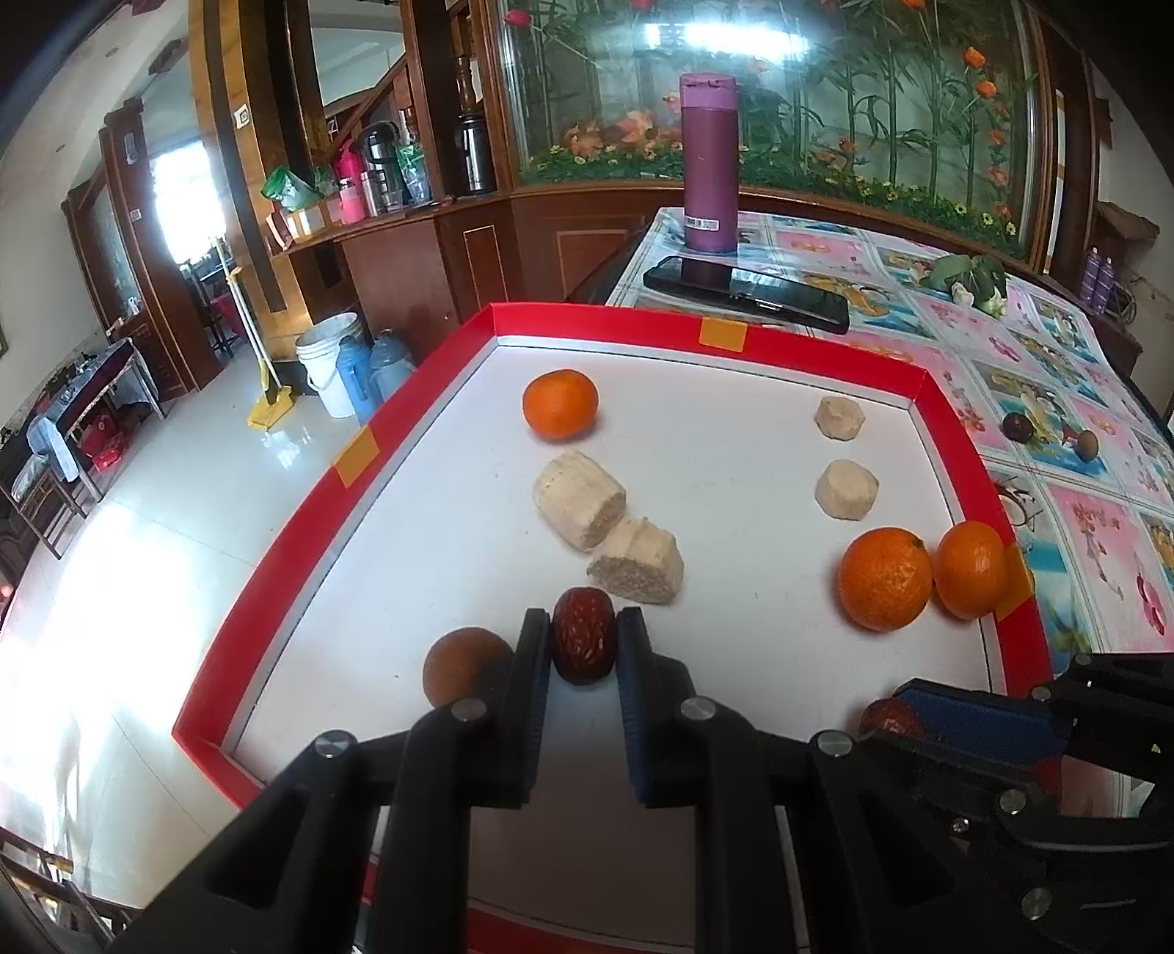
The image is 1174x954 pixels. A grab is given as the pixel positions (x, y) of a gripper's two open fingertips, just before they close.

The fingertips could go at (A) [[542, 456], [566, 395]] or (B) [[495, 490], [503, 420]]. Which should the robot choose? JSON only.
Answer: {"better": "A", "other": "slips"}

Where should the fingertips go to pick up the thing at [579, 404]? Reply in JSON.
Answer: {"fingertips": [[489, 440], [626, 404]]}

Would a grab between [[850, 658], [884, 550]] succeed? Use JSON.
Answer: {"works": true}

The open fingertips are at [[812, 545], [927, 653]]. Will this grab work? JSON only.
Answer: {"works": true}

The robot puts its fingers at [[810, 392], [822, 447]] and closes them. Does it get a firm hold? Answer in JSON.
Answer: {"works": false, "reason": "slips"}

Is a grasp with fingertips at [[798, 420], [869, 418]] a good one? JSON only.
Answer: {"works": true}

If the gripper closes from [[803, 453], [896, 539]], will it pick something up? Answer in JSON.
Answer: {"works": true}

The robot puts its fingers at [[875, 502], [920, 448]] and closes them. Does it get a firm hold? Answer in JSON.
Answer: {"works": false, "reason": "finger_hits_object"}

